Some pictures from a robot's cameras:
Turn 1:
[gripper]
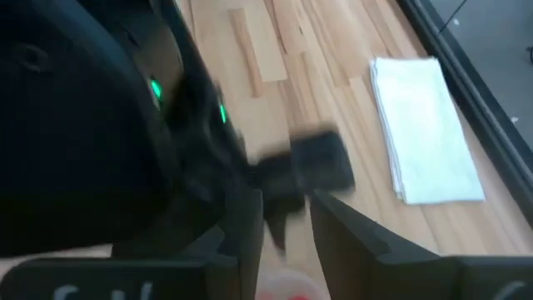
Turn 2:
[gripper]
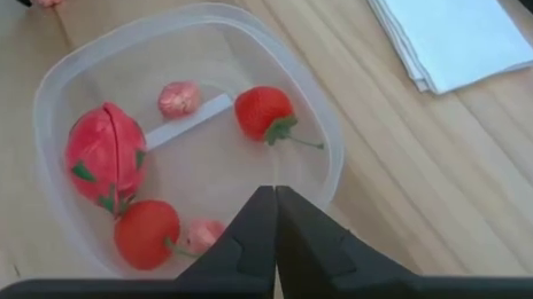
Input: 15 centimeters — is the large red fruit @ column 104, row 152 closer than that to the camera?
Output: no
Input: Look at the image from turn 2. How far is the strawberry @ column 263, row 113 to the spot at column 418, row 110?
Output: 13.7 centimeters
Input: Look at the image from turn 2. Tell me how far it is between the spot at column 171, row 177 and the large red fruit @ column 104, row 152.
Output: 6.0 centimeters
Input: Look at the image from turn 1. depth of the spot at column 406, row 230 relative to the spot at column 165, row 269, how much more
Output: 30.8 centimeters
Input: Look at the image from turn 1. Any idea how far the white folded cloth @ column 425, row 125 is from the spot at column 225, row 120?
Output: 35.2 centimeters
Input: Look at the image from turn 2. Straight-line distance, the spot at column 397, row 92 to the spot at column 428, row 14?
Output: 8.4 centimeters
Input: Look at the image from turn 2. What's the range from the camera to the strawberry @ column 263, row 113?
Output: 24.3 centimeters
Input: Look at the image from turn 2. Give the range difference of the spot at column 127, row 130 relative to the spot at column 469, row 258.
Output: -4.8 centimeters
